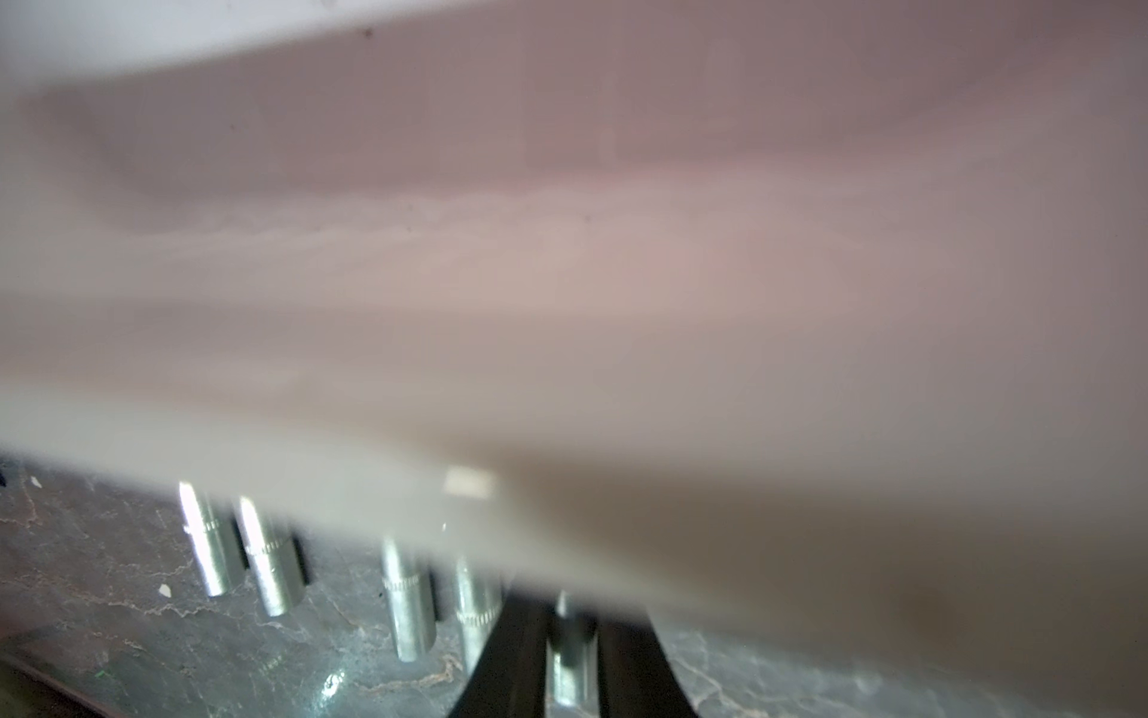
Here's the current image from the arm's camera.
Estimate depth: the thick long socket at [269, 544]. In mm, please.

around 126 millimeters

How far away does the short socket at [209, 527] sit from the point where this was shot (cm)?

around 13.4 centimeters

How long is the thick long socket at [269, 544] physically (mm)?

around 35 millimeters

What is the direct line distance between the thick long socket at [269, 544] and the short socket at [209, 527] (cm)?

around 2.7 centimeters

